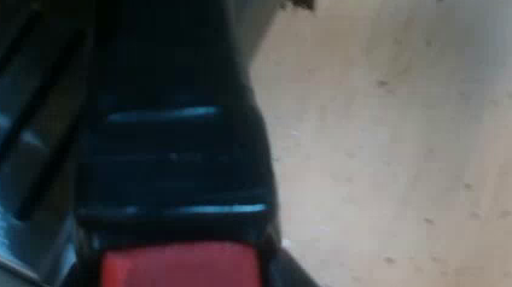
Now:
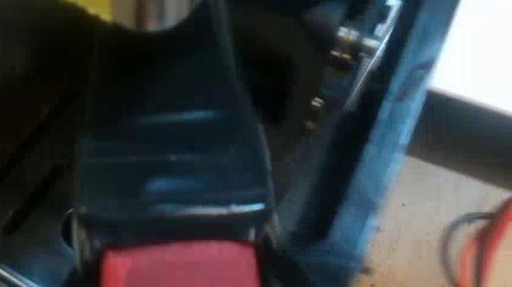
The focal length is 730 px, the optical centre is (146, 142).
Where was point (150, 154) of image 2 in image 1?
moved
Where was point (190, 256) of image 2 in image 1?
moved
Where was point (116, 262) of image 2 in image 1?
moved
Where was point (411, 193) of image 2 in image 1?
[319, 55]
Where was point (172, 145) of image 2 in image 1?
moved
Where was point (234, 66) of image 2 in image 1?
moved
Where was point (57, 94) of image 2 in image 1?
out of view
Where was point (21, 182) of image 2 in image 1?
out of view
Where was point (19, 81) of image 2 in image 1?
out of view
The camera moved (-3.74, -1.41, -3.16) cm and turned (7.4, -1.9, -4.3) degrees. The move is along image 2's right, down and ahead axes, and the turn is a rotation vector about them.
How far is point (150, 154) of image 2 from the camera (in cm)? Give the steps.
Match in image 1: it moved, so can't triangulate
Depth: about 9.8 cm
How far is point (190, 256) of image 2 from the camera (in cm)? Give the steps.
Match in image 1: it moved, so can't triangulate
Depth: about 9.3 cm
